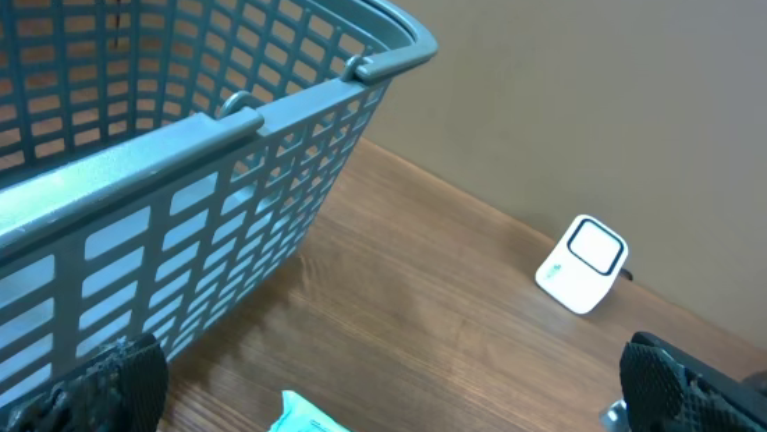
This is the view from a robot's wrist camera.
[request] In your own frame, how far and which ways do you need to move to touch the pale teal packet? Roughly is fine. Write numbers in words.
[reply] Left: seven centimetres / down: twenty-four centimetres / forward: sixteen centimetres.
